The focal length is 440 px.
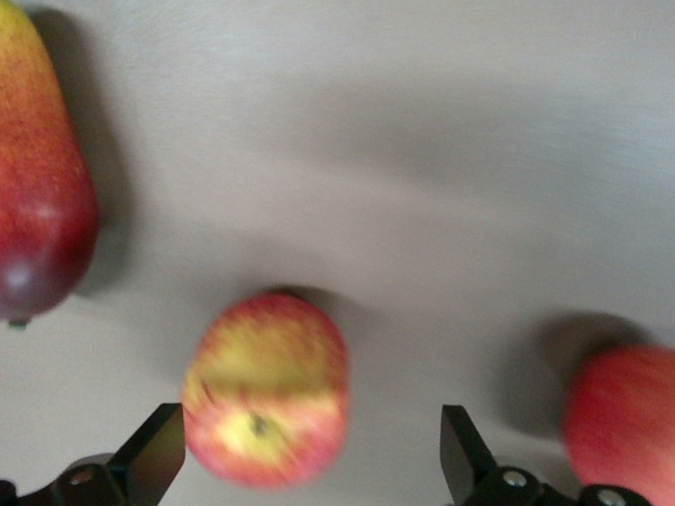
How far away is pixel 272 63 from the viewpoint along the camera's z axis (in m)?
0.175

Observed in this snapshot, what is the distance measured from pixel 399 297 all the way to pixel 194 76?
13.2 cm

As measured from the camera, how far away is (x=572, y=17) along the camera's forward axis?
6.49 inches

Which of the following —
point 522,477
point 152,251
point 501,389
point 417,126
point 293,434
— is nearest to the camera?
point 522,477

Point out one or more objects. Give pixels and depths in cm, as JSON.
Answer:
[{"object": "mango", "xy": [27, 181], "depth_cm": 14.8}, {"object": "apple", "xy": [266, 406], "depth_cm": 15.6}]

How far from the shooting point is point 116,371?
0.231 metres

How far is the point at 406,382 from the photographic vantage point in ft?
0.743

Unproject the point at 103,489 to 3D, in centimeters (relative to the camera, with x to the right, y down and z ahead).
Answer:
(-5.4, 5.5, 9.8)

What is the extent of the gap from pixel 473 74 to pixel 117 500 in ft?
0.587

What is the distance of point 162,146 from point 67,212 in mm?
48

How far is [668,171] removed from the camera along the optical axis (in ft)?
0.605

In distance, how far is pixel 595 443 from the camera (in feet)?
0.590

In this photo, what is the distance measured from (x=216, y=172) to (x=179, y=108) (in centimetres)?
3.0

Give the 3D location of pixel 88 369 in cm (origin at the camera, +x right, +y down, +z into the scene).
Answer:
(-13.4, 6.3, 23.1)

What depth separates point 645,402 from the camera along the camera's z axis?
169 mm

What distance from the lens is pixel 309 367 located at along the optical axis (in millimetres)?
161

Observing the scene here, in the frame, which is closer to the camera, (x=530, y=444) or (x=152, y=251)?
(x=152, y=251)
